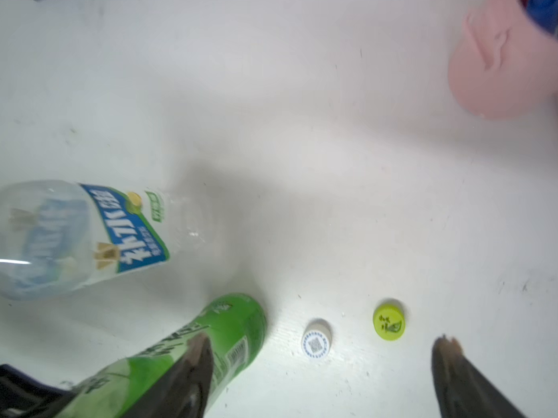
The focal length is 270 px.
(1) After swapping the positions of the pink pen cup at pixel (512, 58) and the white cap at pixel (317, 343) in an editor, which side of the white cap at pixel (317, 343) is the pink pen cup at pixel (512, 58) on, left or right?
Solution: left
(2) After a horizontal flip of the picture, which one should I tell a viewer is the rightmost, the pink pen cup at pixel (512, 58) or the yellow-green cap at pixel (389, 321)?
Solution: the yellow-green cap
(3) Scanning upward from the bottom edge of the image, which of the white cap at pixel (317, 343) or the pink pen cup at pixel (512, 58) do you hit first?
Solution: the white cap
